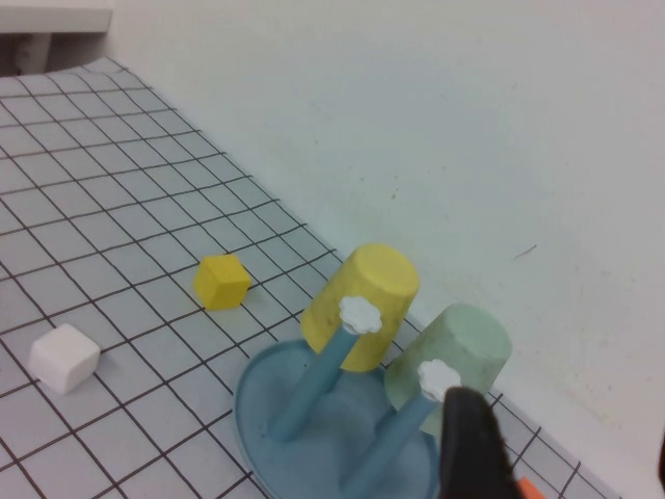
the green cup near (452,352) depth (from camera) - 16.0 in
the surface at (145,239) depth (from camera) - 21.2 in
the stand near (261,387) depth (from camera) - 18.6 in
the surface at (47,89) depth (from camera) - 25.0 in
